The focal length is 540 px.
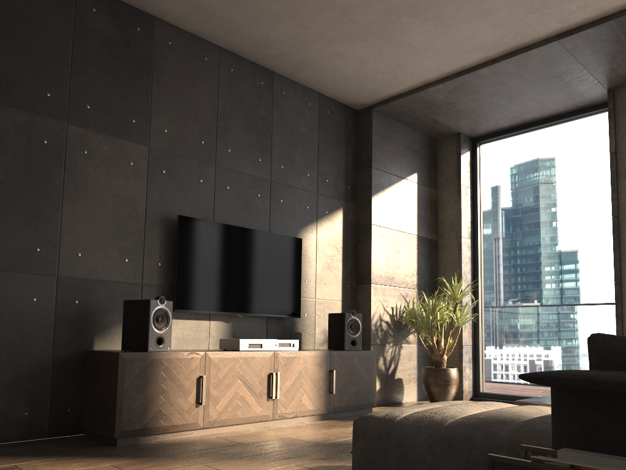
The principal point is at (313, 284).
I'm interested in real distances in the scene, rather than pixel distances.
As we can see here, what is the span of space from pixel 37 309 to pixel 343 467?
6.97 ft

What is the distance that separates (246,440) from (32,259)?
1.76 m

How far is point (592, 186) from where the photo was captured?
5.35m

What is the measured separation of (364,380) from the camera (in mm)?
4721

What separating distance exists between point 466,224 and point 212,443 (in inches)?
157

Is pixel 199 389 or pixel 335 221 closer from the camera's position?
pixel 199 389

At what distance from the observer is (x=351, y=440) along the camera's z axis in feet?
11.5

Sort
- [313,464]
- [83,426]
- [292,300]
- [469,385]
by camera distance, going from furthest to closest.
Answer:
[469,385], [292,300], [83,426], [313,464]

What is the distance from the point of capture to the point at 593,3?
12.6 feet

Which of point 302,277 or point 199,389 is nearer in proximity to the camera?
point 199,389

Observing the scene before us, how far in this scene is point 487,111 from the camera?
5568mm

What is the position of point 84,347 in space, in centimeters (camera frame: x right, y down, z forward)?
(-151, 42, 357)

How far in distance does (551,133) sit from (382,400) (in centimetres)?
331

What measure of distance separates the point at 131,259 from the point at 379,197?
272 centimetres

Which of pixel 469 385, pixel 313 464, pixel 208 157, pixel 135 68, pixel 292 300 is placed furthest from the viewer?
pixel 469 385

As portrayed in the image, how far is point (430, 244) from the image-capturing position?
243 inches

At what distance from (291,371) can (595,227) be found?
338cm

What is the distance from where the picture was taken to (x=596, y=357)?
5.22ft

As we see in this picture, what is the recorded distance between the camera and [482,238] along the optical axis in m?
6.16

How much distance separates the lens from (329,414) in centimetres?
443

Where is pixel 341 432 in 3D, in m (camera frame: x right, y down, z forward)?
(0.20, 1.04, 3.80)

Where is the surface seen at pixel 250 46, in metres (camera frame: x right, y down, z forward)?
(-0.52, -1.98, 4.49)
